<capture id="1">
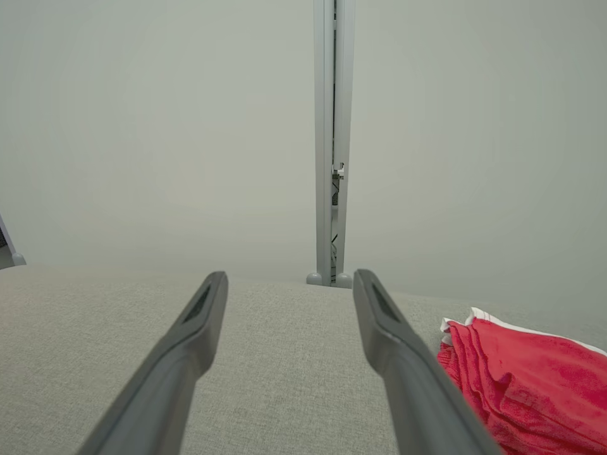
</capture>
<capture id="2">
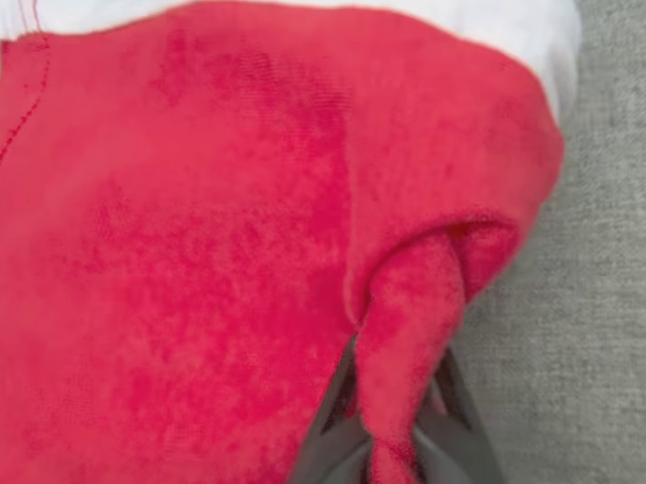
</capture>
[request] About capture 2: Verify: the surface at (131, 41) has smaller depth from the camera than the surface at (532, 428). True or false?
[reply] False.
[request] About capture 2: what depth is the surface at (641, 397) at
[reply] 93 mm.
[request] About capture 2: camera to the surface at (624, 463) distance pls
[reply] 91 mm.
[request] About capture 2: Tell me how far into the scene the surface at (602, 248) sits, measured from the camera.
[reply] 107 mm.
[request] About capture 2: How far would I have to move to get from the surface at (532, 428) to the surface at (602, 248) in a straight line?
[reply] 38 mm.
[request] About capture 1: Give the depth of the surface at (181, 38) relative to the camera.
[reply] 631 mm.
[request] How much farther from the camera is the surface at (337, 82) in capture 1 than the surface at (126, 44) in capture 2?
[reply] 481 mm.
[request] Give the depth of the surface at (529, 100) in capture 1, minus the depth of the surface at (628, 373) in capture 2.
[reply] 468 mm.
